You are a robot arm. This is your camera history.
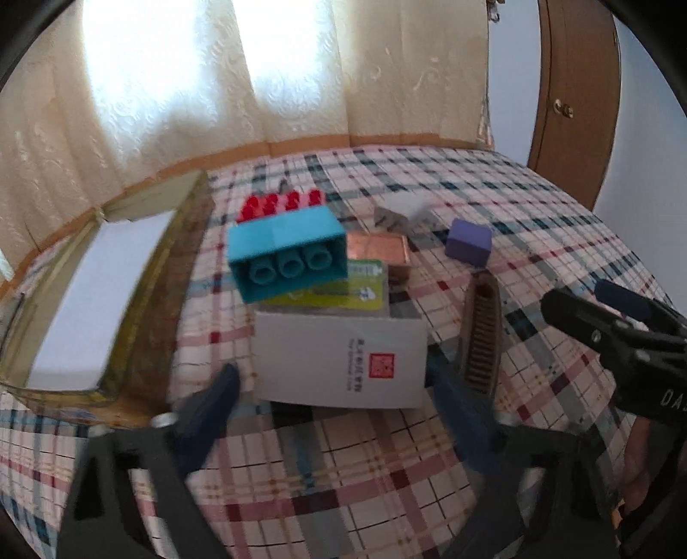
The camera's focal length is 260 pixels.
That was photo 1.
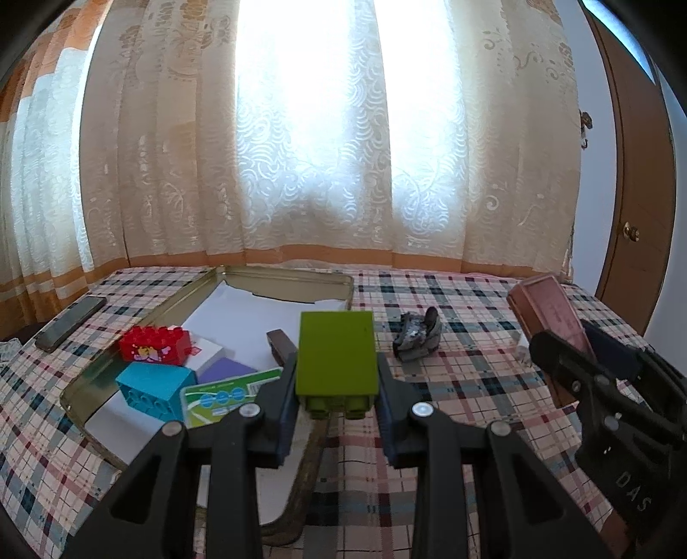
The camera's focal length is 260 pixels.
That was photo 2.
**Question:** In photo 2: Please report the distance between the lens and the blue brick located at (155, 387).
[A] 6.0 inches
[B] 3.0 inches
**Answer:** [A] 6.0 inches

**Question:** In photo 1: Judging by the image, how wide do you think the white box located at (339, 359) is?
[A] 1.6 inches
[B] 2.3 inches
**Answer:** [A] 1.6 inches

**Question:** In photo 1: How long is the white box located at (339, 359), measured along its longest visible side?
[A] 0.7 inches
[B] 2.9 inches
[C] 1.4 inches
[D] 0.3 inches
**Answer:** [B] 2.9 inches

